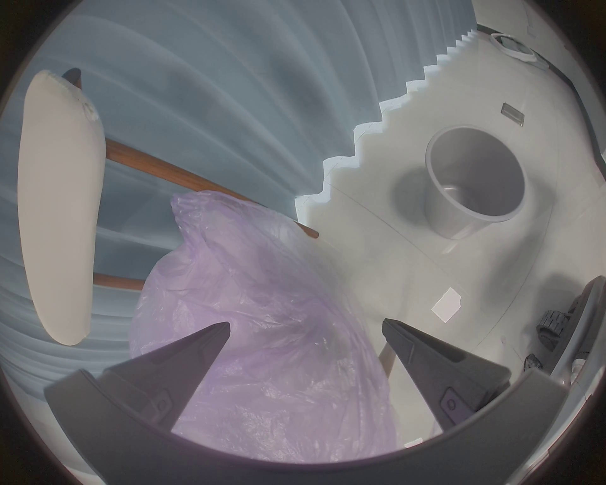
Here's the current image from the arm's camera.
Operator: Distance of the spot at <157, 185> from camera < 650 millimeters?
a) Yes
b) No
Robot: a
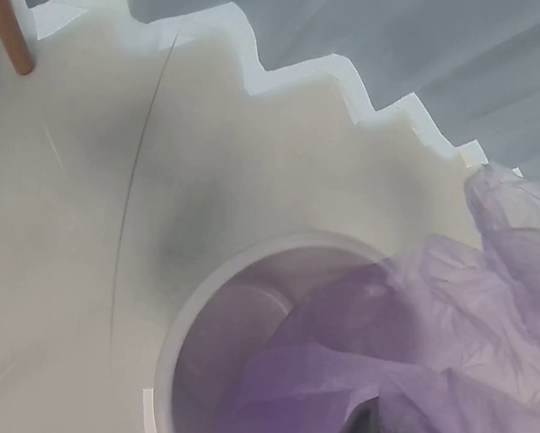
Operator: Distance of the spot at <316, 155> from camera < 800 millimeters?
a) Yes
b) No
Robot: a
